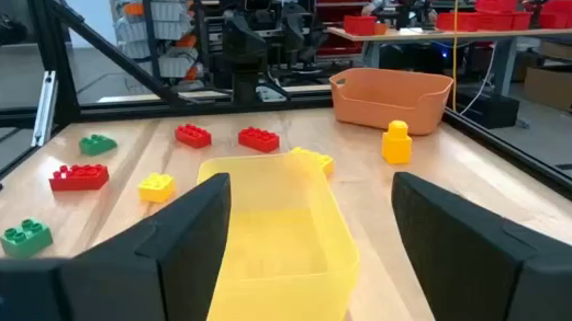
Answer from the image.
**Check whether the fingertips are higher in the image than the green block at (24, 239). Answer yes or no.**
yes

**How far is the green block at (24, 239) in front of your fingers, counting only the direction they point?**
0.18 meters

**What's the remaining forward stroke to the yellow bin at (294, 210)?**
0.25 meters

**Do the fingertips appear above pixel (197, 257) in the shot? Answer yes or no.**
yes

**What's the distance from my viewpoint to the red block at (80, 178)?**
0.45 meters

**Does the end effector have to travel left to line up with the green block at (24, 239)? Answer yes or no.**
yes

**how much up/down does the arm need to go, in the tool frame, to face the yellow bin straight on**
down: 0.18 meters

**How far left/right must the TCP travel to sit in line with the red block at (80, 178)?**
left: 0.26 meters

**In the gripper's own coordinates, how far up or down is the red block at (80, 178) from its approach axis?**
down: 0.16 meters

